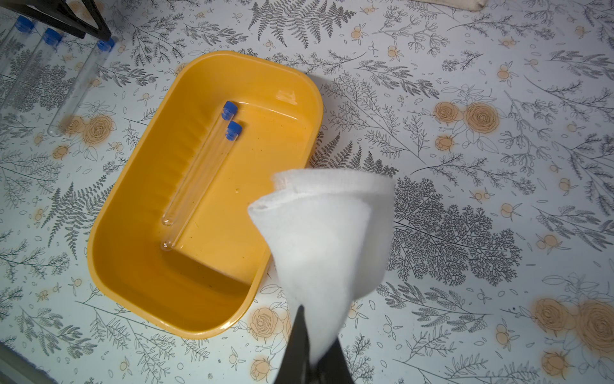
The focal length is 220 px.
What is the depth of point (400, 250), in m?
0.23
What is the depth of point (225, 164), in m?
0.27
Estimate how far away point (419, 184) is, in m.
0.25
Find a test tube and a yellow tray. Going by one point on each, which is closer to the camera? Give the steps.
Test tube: pixel (218, 144), depth ≈ 27.5 cm
Yellow tray: pixel (176, 287), depth ≈ 22.2 cm
Comparison: 22.2 < 27.5
Closer: yellow tray
